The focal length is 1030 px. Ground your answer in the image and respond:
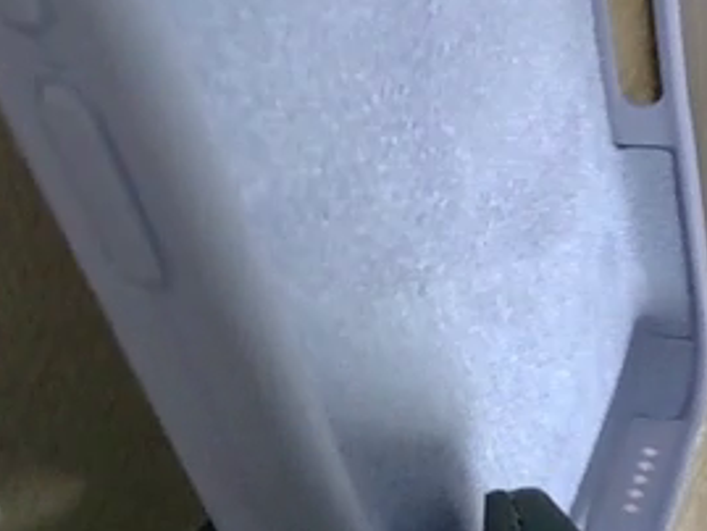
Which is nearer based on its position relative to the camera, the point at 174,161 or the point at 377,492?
the point at 174,161

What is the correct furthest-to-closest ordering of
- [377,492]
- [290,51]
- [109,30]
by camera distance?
[377,492] > [290,51] > [109,30]

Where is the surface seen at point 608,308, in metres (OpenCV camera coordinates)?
(0.029, 0.005, 0.118)

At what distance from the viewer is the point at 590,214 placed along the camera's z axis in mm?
110

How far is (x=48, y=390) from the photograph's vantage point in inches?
3.22

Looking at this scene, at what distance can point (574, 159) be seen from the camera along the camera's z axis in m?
0.106

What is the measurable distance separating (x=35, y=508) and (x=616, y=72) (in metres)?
0.071

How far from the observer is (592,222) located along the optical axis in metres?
0.111

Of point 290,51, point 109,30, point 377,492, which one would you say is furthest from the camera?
point 377,492

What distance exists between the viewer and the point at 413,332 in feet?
0.299

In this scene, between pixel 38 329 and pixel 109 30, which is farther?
pixel 38 329

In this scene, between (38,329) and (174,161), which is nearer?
(174,161)

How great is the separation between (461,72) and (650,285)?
0.155 ft

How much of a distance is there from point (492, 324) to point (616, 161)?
0.086 ft

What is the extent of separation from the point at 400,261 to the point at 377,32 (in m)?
0.020

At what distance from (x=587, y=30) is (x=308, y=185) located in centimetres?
4.2

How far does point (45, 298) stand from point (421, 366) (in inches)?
1.32

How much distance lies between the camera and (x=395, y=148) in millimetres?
83

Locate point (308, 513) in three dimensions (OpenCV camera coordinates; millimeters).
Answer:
(-3, 15, 66)

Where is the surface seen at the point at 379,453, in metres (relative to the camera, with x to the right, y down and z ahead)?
(0.002, 0.016, 0.092)

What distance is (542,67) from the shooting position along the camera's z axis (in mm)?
98

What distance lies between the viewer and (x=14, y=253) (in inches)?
2.98

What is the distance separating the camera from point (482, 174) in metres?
0.094
